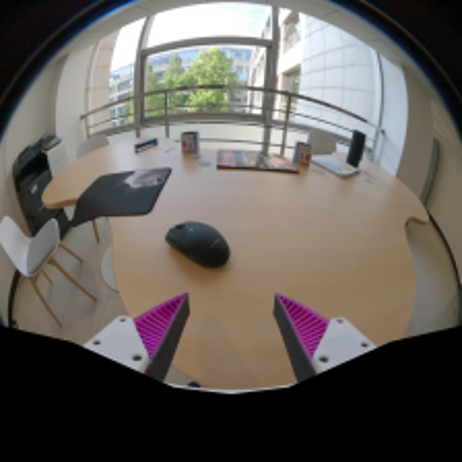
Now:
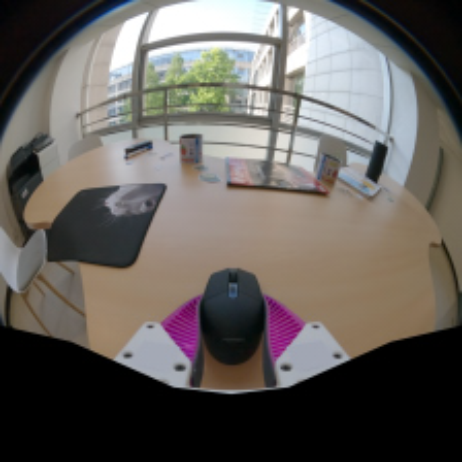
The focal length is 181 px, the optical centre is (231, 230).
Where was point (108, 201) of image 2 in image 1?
[126, 180]
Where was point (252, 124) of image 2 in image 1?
[248, 122]
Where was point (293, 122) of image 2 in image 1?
[286, 119]
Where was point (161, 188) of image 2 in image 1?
[168, 171]
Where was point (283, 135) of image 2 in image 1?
[276, 130]
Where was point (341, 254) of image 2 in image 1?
[300, 208]
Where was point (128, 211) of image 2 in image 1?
[144, 185]
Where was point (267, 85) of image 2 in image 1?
[260, 85]
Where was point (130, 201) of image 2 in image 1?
[145, 179]
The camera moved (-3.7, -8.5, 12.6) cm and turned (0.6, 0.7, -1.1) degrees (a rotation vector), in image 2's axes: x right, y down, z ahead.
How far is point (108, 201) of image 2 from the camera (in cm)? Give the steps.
Match in image 1: (126, 180)
Lens distortion: too large to triangulate
Estimated depth ≈ 33.9 cm
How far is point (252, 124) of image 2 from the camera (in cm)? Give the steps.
Match in image 1: (248, 122)
Lens distortion: too large to triangulate
Estimated depth ≈ 158.8 cm
